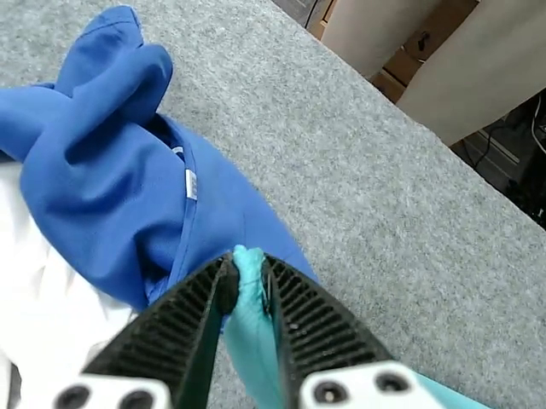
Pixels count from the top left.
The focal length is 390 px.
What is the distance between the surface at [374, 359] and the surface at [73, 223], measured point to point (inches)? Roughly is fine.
6 inches
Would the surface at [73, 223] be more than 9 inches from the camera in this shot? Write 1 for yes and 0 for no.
0
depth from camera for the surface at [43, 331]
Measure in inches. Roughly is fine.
7 inches
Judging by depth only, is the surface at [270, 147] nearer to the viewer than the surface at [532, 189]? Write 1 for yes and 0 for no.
1
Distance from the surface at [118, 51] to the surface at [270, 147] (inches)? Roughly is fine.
4 inches
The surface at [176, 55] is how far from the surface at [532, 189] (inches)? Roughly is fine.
56 inches
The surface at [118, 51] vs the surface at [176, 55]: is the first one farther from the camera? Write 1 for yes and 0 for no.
0
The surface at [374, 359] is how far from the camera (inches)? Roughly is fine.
3 inches
